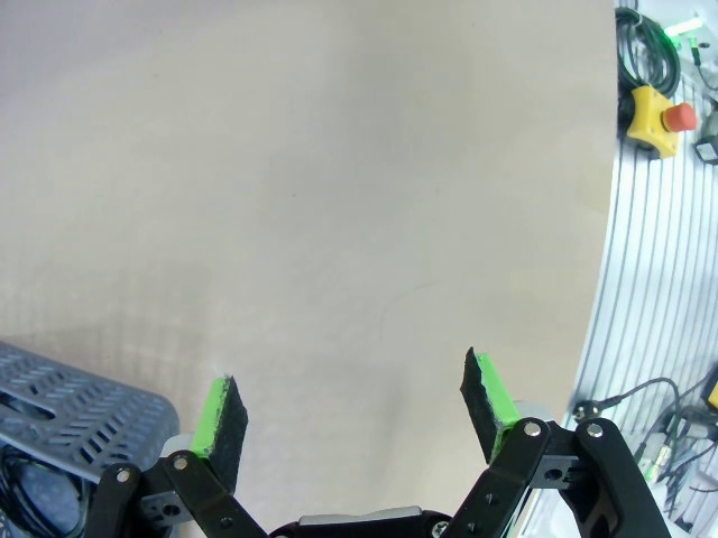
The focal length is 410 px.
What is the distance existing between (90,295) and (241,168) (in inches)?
5.71

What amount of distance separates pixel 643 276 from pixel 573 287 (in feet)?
0.935

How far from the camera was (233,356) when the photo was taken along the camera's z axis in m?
0.269

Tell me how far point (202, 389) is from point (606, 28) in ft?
1.546

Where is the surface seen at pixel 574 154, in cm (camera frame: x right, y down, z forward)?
(17.5, -9.9, 29.1)

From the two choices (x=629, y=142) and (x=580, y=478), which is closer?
(x=580, y=478)

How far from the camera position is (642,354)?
491 mm

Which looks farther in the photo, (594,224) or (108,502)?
(594,224)

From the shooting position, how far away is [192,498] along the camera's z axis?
2.97 inches

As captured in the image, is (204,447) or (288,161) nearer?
(204,447)

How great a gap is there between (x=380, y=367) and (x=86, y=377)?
218mm

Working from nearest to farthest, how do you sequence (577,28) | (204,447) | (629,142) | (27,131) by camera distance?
(204,447)
(27,131)
(577,28)
(629,142)

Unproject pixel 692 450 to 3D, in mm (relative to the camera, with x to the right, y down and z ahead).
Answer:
(600, 317, 506)

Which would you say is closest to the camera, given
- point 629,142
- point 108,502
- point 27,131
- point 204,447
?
point 108,502

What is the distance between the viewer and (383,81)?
265 mm

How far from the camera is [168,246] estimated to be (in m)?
0.255

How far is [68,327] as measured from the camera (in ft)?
0.816

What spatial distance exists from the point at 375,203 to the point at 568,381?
0.222 meters

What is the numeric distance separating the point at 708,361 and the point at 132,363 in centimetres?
83.5

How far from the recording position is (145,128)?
0.244m

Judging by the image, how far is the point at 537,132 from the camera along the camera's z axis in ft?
0.934

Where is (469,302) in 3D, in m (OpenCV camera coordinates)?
(0.079, 0.020, 0.289)

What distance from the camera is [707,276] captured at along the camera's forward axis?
0.505 m
